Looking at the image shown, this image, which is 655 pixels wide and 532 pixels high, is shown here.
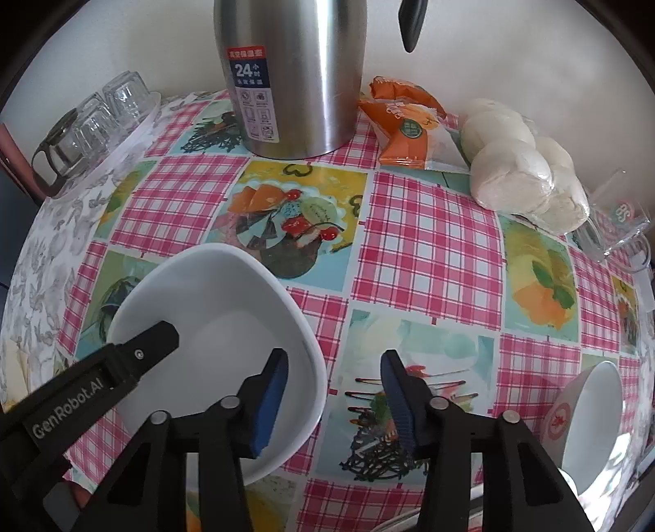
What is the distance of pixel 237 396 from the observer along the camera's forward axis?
7.8 centimetres

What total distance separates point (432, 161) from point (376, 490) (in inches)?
10.44

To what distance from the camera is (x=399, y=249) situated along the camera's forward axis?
18.1 centimetres

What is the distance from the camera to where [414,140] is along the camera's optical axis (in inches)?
7.07

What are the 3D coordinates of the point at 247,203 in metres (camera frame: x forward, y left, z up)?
(0.194, 0.071, 0.072)

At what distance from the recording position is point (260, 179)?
204 millimetres

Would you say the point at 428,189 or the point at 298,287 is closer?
the point at 298,287

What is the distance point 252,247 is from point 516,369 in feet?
0.749

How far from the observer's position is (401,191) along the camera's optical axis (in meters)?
0.200

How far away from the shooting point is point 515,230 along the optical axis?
19.2cm

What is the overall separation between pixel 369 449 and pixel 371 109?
0.287m

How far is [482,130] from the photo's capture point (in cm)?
17.0

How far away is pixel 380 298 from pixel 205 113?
33.0cm

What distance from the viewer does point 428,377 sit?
0.152 m

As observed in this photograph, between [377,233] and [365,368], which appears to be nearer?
[365,368]

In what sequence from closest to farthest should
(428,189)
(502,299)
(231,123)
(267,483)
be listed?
(267,483) < (502,299) < (428,189) < (231,123)

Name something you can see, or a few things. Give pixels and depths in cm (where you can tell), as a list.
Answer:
- orange snack packet [405,123]: 17.6 cm
- steel thermos jug [295,74]: 13.3 cm
- red emblem [559,421]
- tray [142,124]
- clear glass mug [622,229]

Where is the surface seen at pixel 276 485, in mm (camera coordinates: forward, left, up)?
(126, 37, -130)
